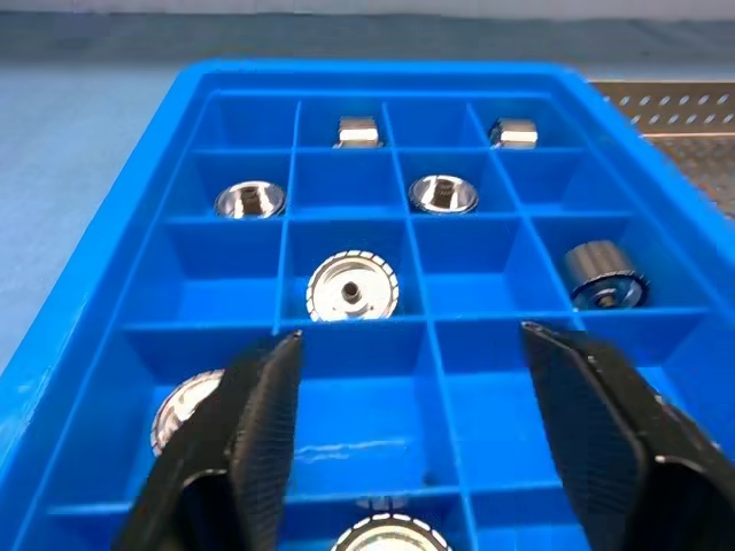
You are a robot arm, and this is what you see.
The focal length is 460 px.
If you stretched a string from pixel (x=357, y=115) straight to the metal roller at (x=353, y=287), how long would it be?
(A) 5.4 in (B) 8.1 in (C) 3.6 in
(A)
Farther one, the metal roller at (x=353, y=287) or pixel (x=525, y=163)?
(A) the metal roller at (x=353, y=287) (B) pixel (x=525, y=163)
(B)
What's the depth to pixel (x=136, y=170)?
(A) 7.2 in (B) 15.6 in
(A)
Which is closer to the camera if you compare pixel (x=618, y=32) and pixel (x=683, y=224)?
(A) pixel (x=618, y=32) (B) pixel (x=683, y=224)
(B)
Please tell me the depth of pixel (x=603, y=421) as seen from the camera.
(A) 0.6 in (B) 1.3 in (C) 2.7 in
(C)
